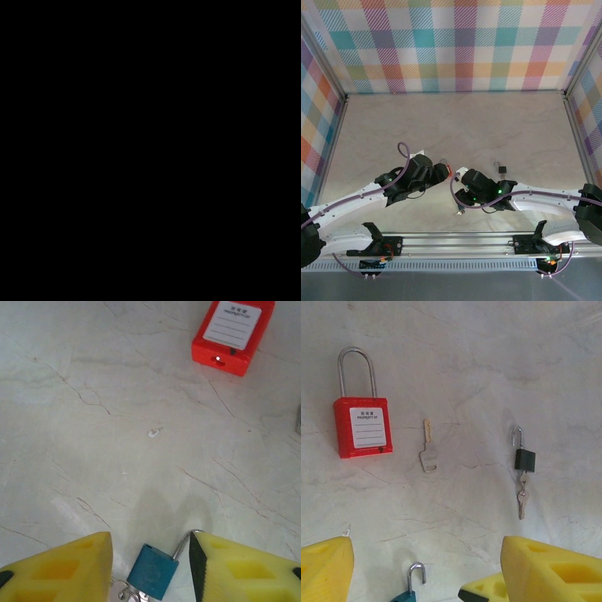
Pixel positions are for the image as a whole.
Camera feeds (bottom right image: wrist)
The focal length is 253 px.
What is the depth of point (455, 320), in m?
0.284
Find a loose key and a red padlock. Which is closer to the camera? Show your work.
Loose key: at (429, 455), depth ≈ 25.2 cm
Red padlock: at (362, 426), depth ≈ 19.0 cm
Depths: 19.0 < 25.2
Answer: red padlock
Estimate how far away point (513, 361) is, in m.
0.351
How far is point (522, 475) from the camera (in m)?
0.345
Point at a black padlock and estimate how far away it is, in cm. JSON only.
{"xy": [524, 459], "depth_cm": 34.0}
